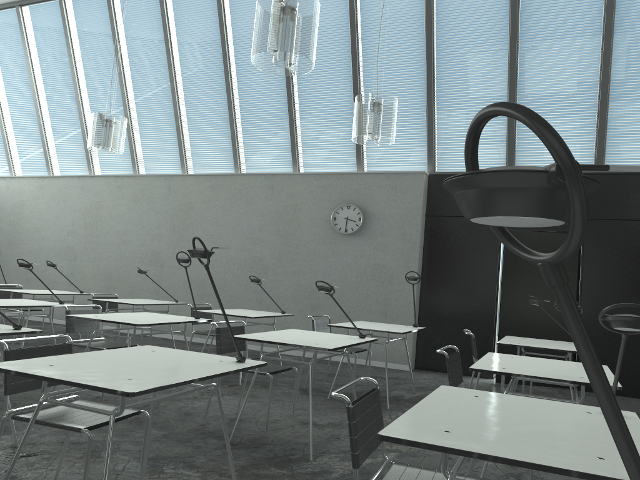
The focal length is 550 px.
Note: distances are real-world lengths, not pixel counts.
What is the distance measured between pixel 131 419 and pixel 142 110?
6300 millimetres

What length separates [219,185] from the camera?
833cm

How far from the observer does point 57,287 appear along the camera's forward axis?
9378 mm

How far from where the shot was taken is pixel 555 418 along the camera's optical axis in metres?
1.82

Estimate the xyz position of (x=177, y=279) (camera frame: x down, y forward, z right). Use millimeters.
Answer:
(594, 8426, -2162)

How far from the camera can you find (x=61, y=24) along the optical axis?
30.1 feet

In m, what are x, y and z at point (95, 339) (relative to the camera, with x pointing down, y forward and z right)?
(0.83, 4.62, -1.87)

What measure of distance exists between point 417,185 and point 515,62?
1.85 m

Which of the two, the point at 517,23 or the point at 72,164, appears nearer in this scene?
the point at 517,23

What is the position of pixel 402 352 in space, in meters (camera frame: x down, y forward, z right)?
(1.41, 6.97, 1.04)

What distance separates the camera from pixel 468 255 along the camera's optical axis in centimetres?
698

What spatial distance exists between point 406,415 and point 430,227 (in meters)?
5.67

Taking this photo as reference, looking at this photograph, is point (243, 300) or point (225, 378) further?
point (243, 300)

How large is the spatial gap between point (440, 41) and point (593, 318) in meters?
3.80

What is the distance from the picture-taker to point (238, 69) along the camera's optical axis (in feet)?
26.6

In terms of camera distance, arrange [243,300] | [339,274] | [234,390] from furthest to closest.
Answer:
1. [243,300]
2. [339,274]
3. [234,390]

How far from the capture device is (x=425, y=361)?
23.2ft

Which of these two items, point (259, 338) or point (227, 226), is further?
point (227, 226)

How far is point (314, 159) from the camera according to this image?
791 cm

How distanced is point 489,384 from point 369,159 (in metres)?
3.29

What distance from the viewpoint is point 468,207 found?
0.43 m

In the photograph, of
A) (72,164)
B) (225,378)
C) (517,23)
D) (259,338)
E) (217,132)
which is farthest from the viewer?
(72,164)

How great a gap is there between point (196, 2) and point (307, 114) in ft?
7.89
